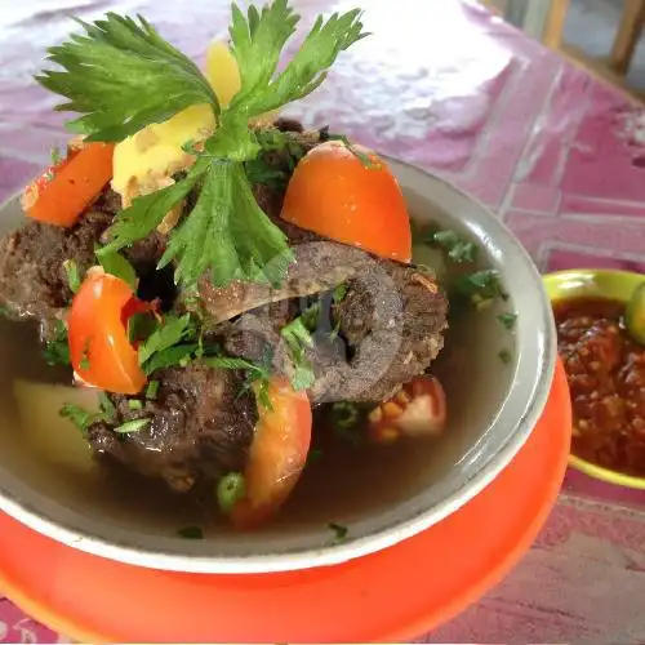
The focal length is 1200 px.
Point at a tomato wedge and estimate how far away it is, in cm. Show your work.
Location: (275, 454)
Endpoints: (252, 528), (294, 391)
Span in the image = sqrt((294 - 252)**2 + (528 - 391)**2) = 143 px
True span ~ 4.1 cm
Depth = focal length * true span / span in the image = 1200 * 4.1 / 143 = 34.4 cm
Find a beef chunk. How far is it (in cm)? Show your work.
Location: (183, 427)
Endpoints: (94, 450), (256, 409)
Span in the image = sqrt((256 - 94)**2 + (450 - 409)**2) = 167 px
True span ~ 4.7 cm
Depth = focal length * true span / span in the image = 1200 * 4.7 / 167 = 33.8 cm
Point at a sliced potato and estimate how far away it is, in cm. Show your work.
Location: (54, 425)
Endpoints: (30, 381), (84, 471)
Span in the image = sqrt((84 - 30)**2 + (471 - 381)**2) = 105 px
True span ~ 3.1 cm
Depth = focal length * true span / span in the image = 1200 * 3.1 / 105 = 35.4 cm
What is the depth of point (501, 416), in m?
0.35
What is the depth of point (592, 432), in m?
0.39
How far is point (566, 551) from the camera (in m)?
0.37
